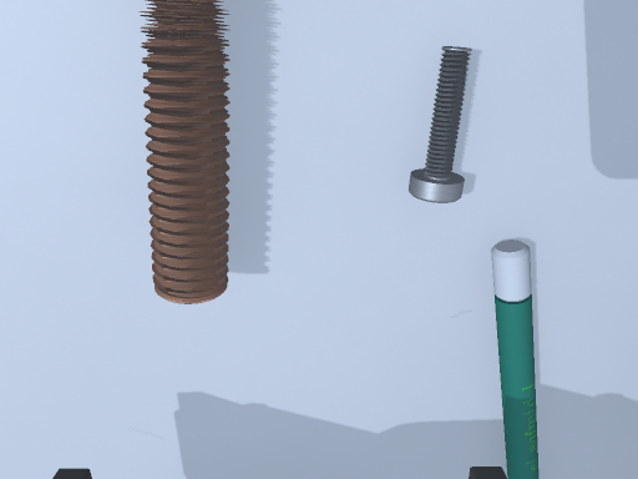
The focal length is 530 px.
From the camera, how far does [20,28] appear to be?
0.342 ft

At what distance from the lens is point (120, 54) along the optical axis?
4.20 inches

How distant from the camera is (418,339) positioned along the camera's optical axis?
0.449 feet

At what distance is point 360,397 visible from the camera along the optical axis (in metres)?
0.14

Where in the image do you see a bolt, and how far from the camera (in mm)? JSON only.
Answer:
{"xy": [444, 134], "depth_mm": 108}

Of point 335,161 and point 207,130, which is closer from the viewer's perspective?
point 207,130

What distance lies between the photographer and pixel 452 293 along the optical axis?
132mm

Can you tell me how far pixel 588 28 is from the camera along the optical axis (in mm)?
107

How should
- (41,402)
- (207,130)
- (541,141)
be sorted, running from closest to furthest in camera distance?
(207,130)
(541,141)
(41,402)

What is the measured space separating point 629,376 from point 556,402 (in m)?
0.02

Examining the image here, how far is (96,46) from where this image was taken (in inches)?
4.18

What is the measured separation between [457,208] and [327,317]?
0.136 feet

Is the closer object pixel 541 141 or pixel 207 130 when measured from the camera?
pixel 207 130

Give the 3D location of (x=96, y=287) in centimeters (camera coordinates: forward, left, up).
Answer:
(12.8, 5.4, -1.2)

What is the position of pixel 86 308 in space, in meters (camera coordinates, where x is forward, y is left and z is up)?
(0.130, 0.057, -0.017)

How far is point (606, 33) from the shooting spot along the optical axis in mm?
108

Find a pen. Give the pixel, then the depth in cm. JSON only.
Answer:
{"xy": [516, 356], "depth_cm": 13.0}

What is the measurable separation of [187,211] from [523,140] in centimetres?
7.4

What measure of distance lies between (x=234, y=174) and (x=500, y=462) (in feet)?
0.37
